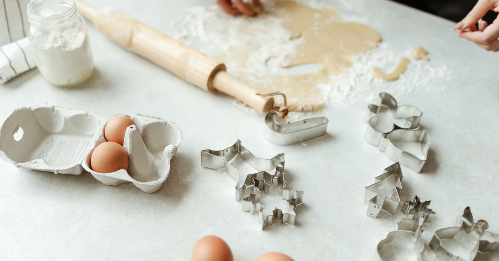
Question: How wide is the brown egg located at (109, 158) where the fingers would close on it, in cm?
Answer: Roughly 4.3 cm.

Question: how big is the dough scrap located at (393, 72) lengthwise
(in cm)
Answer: Roughly 5.3 cm.

